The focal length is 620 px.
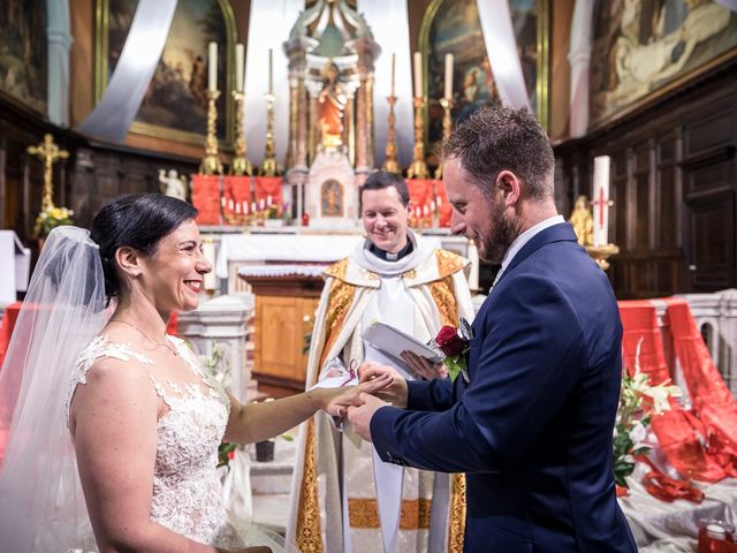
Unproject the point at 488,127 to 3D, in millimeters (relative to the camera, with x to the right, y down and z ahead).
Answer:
(267, -331, 1378)

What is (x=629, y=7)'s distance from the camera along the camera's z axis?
989 centimetres

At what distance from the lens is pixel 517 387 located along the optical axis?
1.20 m

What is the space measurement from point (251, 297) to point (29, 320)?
6228mm

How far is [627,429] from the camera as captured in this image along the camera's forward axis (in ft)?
10.3

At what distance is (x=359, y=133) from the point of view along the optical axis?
10758 millimetres

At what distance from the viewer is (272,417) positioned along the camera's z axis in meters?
1.95

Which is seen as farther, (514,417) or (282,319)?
(282,319)

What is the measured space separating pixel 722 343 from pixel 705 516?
168 centimetres

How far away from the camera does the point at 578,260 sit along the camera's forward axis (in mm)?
1326

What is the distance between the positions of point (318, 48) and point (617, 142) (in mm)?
5606

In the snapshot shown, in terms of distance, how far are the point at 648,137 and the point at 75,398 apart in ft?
30.7

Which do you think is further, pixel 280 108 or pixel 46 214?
pixel 280 108

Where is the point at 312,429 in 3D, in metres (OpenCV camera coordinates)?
(-0.25, 0.67, 2.75)

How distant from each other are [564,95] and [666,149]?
361 cm

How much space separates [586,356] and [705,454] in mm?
3286

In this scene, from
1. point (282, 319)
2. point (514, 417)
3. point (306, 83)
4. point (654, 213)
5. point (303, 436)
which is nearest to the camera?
point (514, 417)

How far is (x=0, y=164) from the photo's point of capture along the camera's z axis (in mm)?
8242

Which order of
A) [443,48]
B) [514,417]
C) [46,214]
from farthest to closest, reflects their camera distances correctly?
[443,48], [46,214], [514,417]

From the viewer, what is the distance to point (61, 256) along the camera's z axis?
1.57 metres

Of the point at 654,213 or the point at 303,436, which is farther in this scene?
the point at 654,213

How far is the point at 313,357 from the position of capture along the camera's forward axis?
2.81 metres

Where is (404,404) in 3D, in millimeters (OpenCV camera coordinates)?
(112, 395, 1910)
